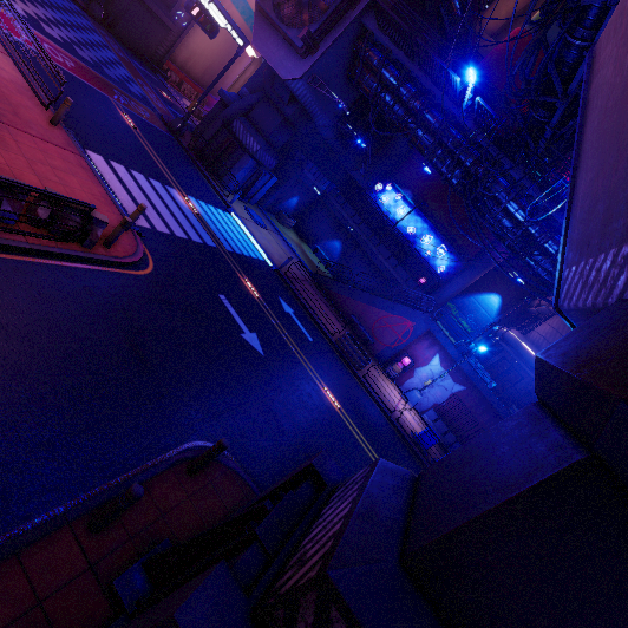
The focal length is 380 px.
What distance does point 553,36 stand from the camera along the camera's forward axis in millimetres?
35336

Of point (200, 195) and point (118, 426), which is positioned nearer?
point (118, 426)

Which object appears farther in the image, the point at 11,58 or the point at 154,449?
the point at 11,58

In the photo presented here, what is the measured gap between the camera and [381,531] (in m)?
3.86

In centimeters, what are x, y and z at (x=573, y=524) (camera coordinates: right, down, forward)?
(207, 169, 302)

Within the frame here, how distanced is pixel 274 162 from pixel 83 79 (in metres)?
12.0

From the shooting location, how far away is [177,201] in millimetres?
17663

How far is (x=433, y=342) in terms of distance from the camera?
25.8m

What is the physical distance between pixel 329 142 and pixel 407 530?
32.4m

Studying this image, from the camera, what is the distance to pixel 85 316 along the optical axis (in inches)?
330

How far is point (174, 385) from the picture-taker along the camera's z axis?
9.15m

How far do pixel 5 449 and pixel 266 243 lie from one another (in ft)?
65.7

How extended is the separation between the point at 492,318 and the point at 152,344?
132 ft

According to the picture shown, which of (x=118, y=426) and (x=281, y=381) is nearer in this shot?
(x=118, y=426)

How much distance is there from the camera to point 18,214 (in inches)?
309

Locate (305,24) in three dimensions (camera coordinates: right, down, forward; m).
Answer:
(-0.48, -15.15, 20.08)

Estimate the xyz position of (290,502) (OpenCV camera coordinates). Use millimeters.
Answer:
(-321, 2608, 5167)

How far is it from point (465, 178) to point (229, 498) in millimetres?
19322

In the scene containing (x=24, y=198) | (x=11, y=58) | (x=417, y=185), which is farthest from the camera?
(x=417, y=185)

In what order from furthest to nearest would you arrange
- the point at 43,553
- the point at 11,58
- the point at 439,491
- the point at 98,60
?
the point at 98,60 → the point at 11,58 → the point at 43,553 → the point at 439,491

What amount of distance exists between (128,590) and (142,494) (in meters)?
1.34

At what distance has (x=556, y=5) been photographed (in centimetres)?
1083

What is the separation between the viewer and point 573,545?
9.90ft
